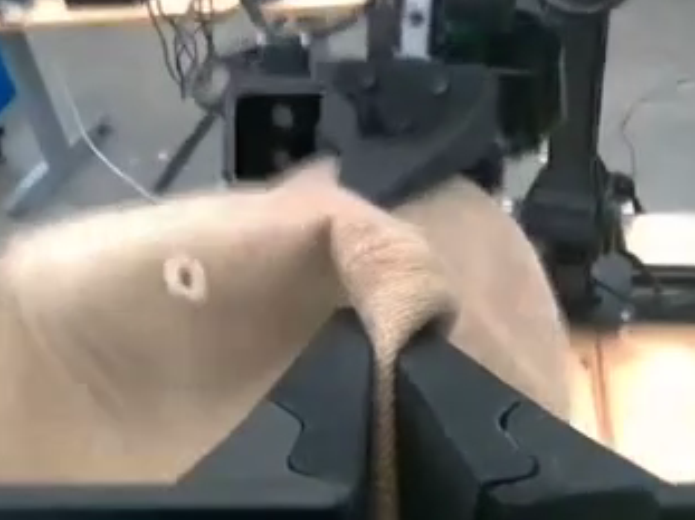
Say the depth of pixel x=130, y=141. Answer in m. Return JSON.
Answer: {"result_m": 3.256}
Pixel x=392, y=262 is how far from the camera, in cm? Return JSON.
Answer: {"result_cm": 10.9}
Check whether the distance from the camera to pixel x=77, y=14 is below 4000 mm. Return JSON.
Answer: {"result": true}
